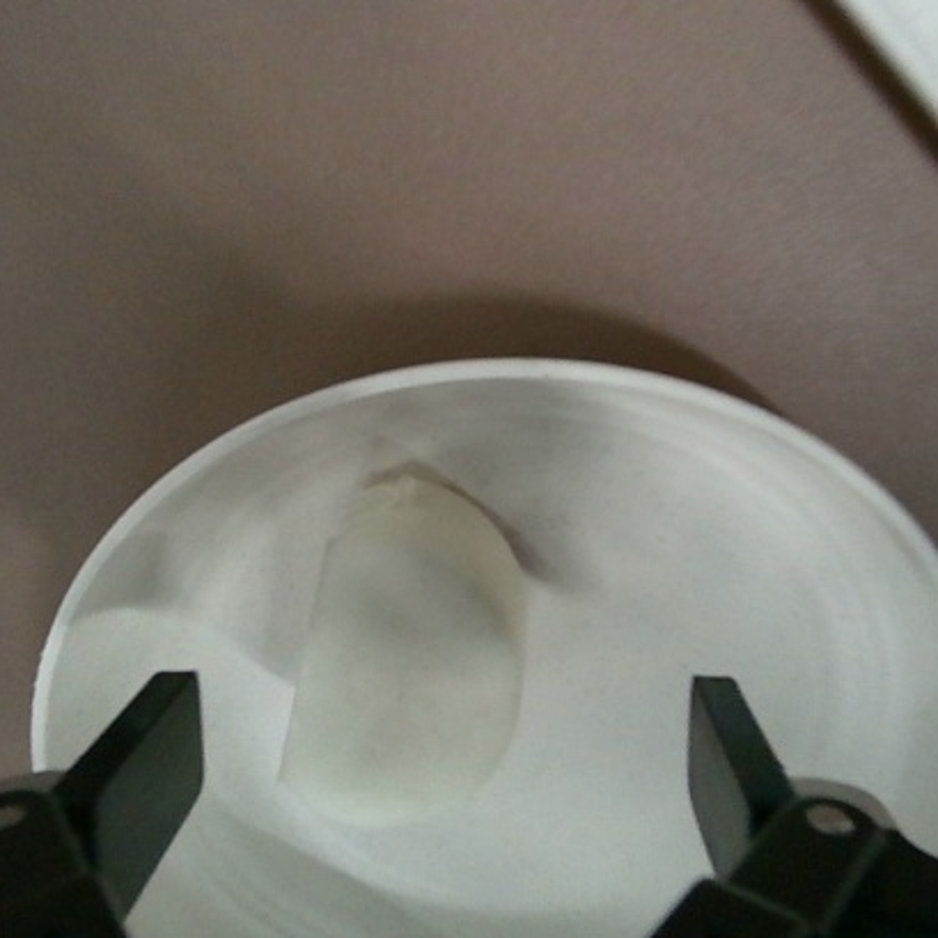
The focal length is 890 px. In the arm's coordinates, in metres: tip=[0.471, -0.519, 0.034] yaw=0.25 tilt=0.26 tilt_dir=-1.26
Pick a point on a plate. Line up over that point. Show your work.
Plate: pixel (689, 535)
Where the gripper would land: (444, 733)
Offset right in the picture ≈ 0.052 m
Offset up in the picture ≈ 0.021 m
Picture right, in the arm's axes = (cos(yaw), sin(yaw)) = (cos(0.25), sin(0.25)) = (0.969, 0.247)
Picture up, in the arm's axes = (-sin(yaw), cos(yaw)) = (-0.247, 0.969)
Move = offset right · picture right + offset up · picture up = 0.052 · (0.969, 0.247) + 0.021 · (-0.247, 0.969) = (0.045, 0.033) m
New position = tip + move = (0.471, -0.519) + (0.045, 0.033) = (0.516, -0.486) m
Distance to move = √(0.045² + 0.033²) = 0.056 m
Lined up already (within 0.02 m)? 0.056 ≥ 0.02, so no
